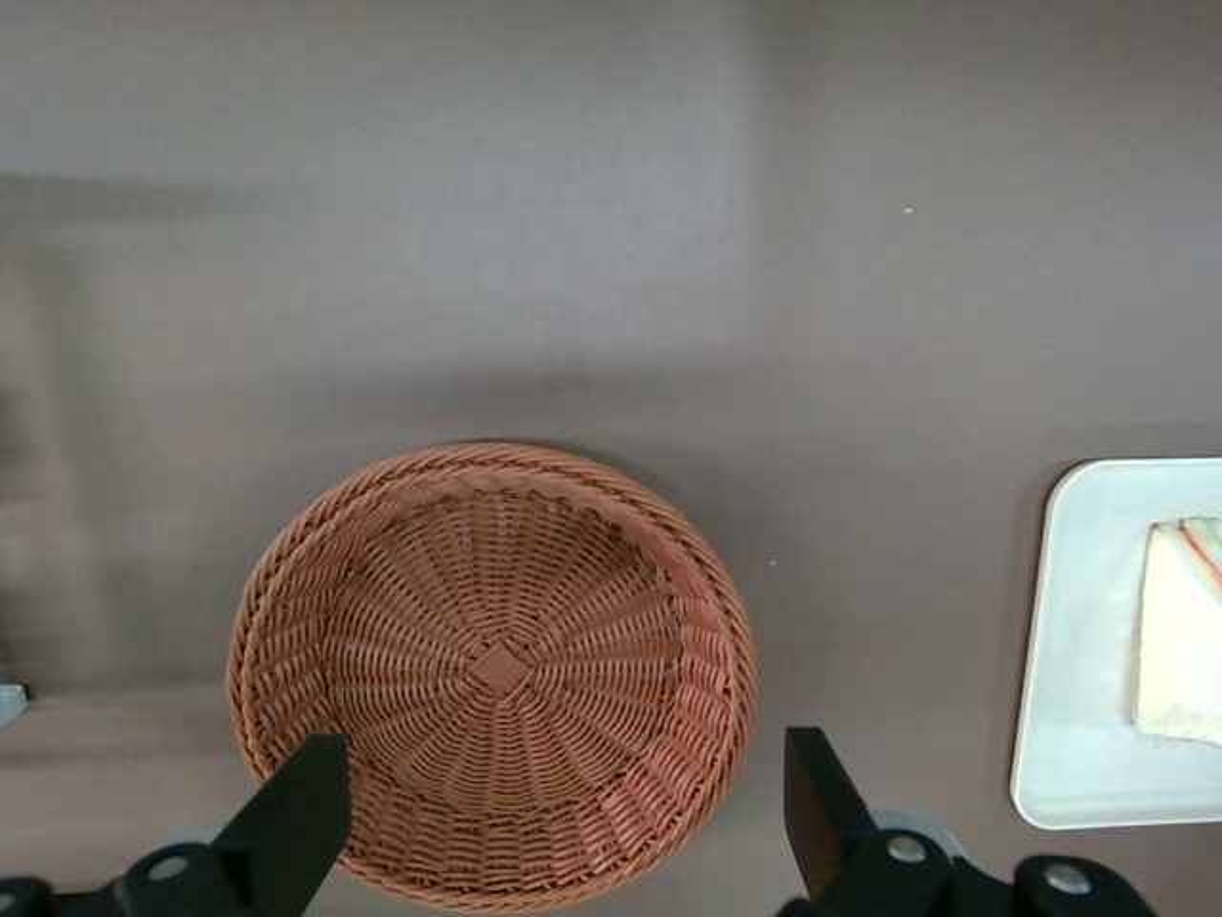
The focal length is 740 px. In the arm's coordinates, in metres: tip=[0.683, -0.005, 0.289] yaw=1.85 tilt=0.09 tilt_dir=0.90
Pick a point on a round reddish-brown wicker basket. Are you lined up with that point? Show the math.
Round reddish-brown wicker basket: pixel (520, 635)
Spot straight below the gripper: (566, 463)
Offset right in the picture ≈ -0.032 m
Offset up in the picture ≈ -0.118 m
Picture right, in the arm's axes = (cos(yaw), sin(yaw)) = (cos(1.85), sin(1.85)) = (-0.276, 0.961)
Picture up, in the arm's axes = (-sin(yaw), cos(yaw)) = (-0.961, -0.276)
Move = offset right × picture right + offset up × picture up = -0.032 × (-0.276, 0.961) + (-0.118) × (-0.961, -0.276) = (0.122, 0.002) m
New position = tip + move = (0.683, -0.005) + (0.122, 0.002) = (0.805, -0.003) m
Length of the move = √(0.122² + 0.002²) = 0.122 m
Lined up (within 0.02 m)? 0.122 ≥ 0.02, so no
